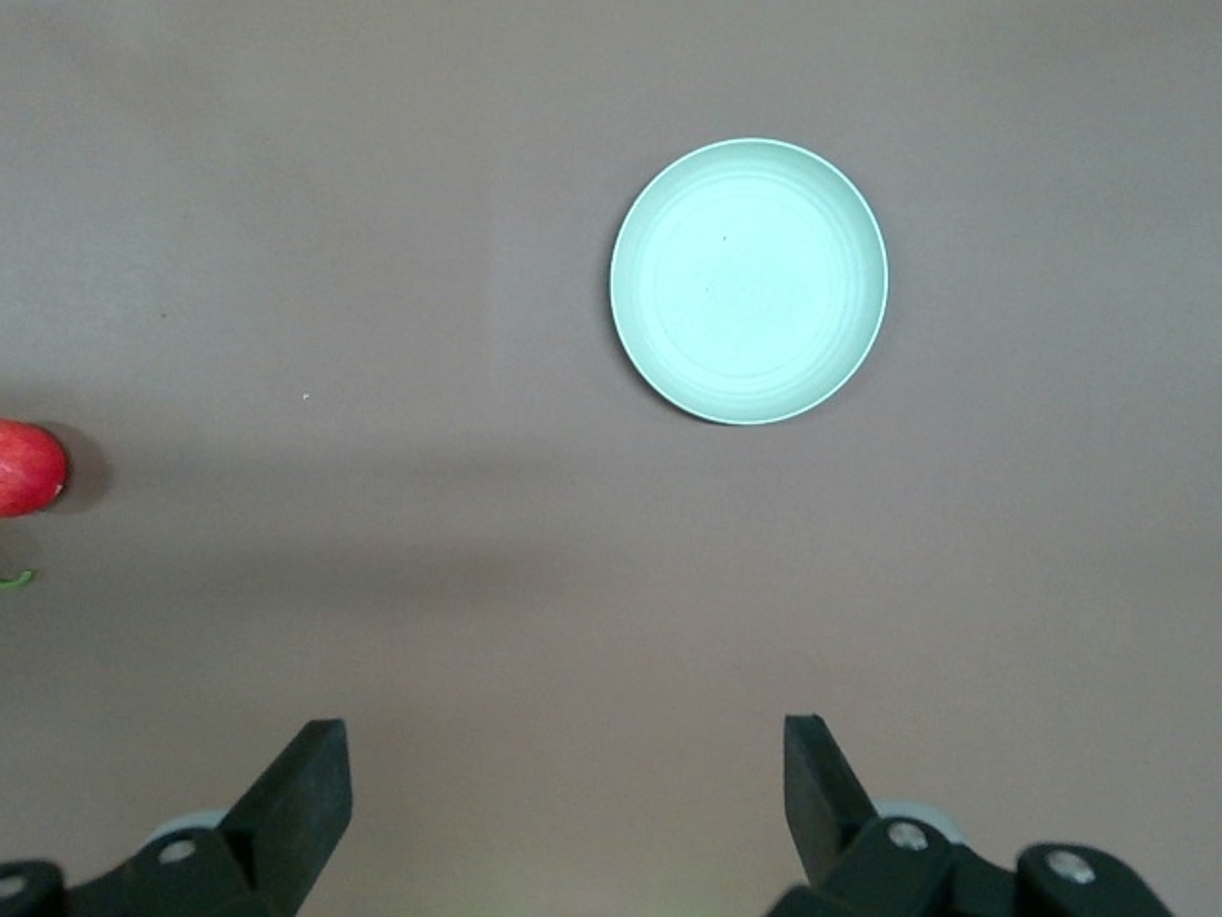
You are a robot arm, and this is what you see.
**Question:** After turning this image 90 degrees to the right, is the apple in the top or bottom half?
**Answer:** top

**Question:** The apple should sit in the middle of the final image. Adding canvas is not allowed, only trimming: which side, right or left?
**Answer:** right

